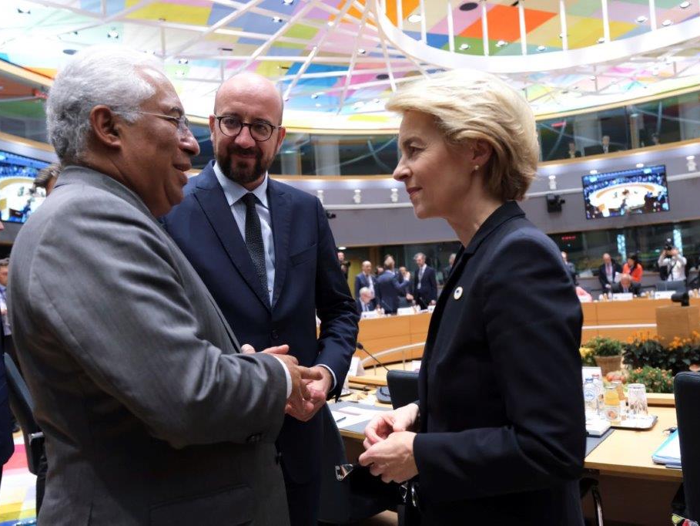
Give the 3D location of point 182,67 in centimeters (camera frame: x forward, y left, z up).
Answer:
(1599, 451, 525)

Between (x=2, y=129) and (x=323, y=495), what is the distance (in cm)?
1148

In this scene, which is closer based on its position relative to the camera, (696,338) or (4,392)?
(4,392)

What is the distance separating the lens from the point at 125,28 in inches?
518

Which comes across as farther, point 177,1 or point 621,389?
point 177,1

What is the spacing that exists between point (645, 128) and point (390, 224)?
8503 millimetres

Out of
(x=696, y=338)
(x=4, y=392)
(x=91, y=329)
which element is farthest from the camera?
(x=696, y=338)

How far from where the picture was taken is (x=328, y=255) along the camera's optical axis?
2094 mm

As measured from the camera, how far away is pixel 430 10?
47.6 ft

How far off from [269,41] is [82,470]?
1304cm

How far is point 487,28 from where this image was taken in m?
16.1

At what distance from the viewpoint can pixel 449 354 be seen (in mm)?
1225

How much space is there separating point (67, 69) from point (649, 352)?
17.1 feet

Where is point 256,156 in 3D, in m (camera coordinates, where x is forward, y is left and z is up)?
(1.90, 0.30, 0.34)

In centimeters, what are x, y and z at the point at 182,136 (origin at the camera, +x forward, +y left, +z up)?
(134, 38, 29)

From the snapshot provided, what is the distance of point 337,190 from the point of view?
62.8 ft

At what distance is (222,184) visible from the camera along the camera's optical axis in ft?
6.41

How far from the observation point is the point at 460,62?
13.5m

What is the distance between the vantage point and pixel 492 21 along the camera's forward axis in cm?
1548

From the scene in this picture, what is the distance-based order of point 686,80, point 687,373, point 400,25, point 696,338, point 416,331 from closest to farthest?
point 687,373 < point 696,338 < point 416,331 < point 400,25 < point 686,80

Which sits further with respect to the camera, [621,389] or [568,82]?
[568,82]

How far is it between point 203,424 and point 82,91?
0.72 metres

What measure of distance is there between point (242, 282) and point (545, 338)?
1001 mm
